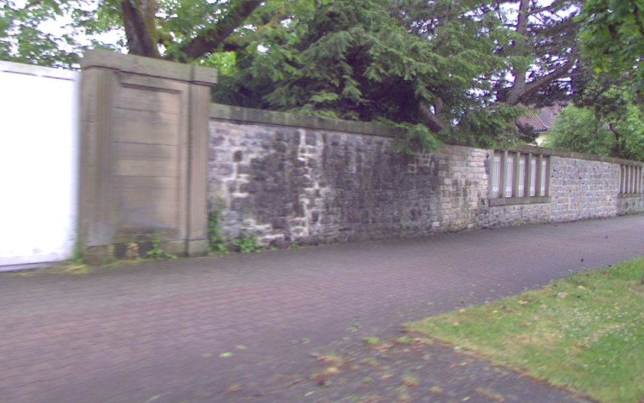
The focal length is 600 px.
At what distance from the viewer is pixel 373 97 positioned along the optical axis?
13549 mm

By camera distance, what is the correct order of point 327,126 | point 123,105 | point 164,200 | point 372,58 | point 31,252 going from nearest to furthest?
point 31,252, point 123,105, point 164,200, point 327,126, point 372,58

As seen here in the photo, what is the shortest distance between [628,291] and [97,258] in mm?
6715

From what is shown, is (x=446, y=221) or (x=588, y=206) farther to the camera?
(x=588, y=206)

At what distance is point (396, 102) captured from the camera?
576 inches

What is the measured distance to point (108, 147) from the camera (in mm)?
6756

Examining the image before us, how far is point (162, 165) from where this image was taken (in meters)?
7.49

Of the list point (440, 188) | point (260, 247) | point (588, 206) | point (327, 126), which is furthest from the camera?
point (588, 206)

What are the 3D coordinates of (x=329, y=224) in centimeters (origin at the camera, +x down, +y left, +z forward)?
(38, -11, 1039)

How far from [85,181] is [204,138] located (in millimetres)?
1767

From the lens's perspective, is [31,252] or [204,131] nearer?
[31,252]

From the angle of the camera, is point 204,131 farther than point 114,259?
Yes

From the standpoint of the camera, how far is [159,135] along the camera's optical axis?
7422 mm

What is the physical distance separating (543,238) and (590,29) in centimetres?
504

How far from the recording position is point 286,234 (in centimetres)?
942

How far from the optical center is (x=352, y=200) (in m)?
10.8

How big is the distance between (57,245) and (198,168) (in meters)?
2.05

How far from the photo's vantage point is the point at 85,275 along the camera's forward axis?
6.24m

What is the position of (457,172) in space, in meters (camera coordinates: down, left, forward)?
(-0.64, -3.02, 14.15)

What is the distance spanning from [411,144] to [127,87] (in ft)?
19.7

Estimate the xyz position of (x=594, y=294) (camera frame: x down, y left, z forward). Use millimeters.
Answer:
(1098, -3319, 8014)

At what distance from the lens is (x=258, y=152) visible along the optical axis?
8928mm

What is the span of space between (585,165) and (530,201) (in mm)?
5451
